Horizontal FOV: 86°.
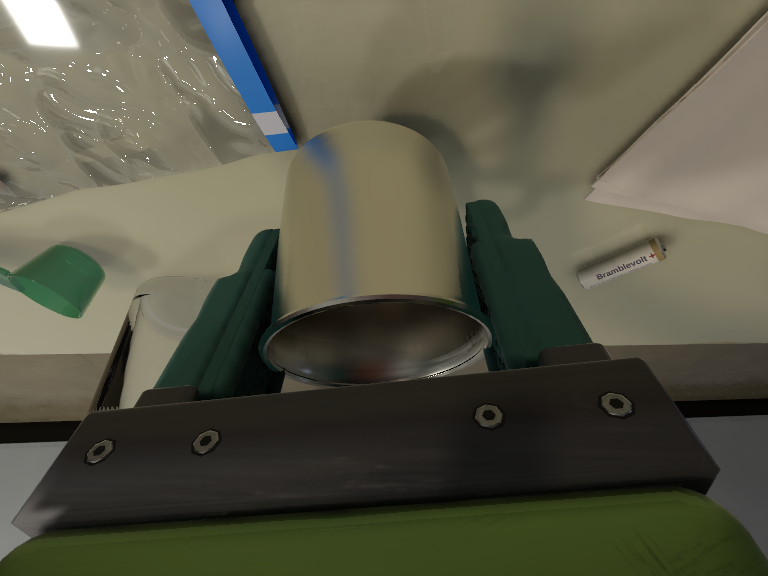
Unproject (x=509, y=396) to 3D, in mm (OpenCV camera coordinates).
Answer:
(19, 16, 62)

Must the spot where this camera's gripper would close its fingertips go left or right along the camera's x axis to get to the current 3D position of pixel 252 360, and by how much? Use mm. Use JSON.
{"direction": "left", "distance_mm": 32}

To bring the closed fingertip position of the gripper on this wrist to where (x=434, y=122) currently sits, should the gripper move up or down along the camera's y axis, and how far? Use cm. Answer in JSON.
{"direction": "up", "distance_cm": 5.4}

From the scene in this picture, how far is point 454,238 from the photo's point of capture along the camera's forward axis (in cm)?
11.2

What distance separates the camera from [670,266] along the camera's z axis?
28.1 centimetres

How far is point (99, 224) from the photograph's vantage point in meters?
0.21

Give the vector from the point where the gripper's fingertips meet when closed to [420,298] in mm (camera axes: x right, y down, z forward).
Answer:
(10, 17, -63)

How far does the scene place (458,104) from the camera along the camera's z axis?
0.16 m

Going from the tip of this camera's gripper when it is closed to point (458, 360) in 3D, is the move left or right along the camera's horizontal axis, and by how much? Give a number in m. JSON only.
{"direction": "right", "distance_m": 0.026}

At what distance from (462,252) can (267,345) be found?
0.06 metres

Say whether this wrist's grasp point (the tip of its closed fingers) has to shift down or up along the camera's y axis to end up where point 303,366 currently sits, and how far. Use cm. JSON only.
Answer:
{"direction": "down", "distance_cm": 3.9}

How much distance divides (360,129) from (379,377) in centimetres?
8.0

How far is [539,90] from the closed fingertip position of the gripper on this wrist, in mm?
89

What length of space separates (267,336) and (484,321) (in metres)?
0.05

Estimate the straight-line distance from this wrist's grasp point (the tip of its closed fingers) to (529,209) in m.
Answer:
0.11

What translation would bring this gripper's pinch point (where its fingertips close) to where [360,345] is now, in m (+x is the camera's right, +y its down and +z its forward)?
(-0.006, 0.035, -0.005)

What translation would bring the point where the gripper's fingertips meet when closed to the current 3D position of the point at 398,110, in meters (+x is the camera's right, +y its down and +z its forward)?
(0.008, -0.056, 0.012)

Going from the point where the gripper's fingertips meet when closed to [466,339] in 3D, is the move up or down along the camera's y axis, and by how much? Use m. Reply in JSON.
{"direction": "down", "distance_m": 0.030}

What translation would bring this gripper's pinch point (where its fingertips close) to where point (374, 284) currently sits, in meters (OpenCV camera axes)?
(0.000, 0.014, -0.060)

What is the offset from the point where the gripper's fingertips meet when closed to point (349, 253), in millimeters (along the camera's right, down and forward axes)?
(-6, 6, -55)
